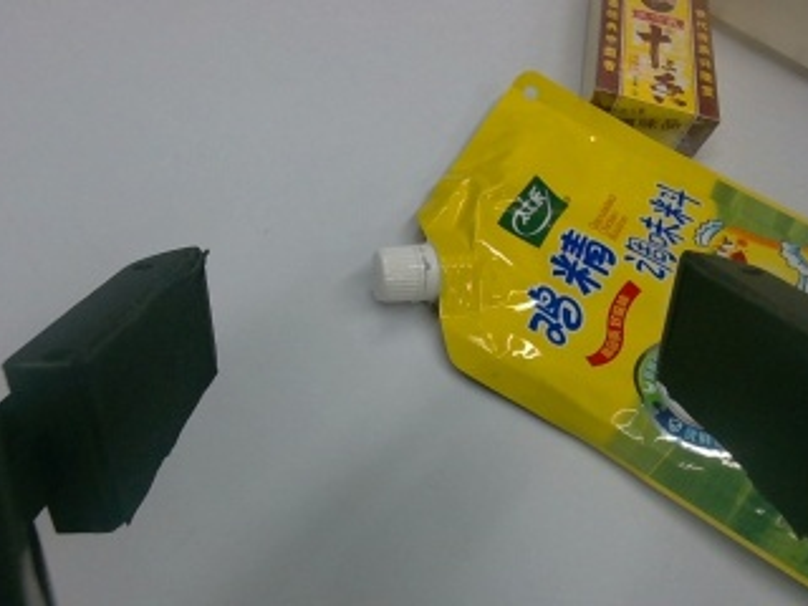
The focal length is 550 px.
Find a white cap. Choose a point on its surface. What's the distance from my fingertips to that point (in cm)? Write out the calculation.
Where the fingertips would meet: pixel (425, 279), depth ≈ 10.8 cm
White cap: pixel (407, 273), depth ≈ 19.1 cm
Forward = object depth - fingertip depth = 19.1 - 10.8 = 8.3 cm
Right of the fingertips ≈ -0.3 cm
Down from the fingertips ≈ -0.6 cm
Total distance = √(forward² + right² + down²) = √(8.3² + (-0.3)² + (-0.6)²) = 8.3 cm
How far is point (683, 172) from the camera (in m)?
0.24
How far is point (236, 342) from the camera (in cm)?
19.0
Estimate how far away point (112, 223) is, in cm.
20.9
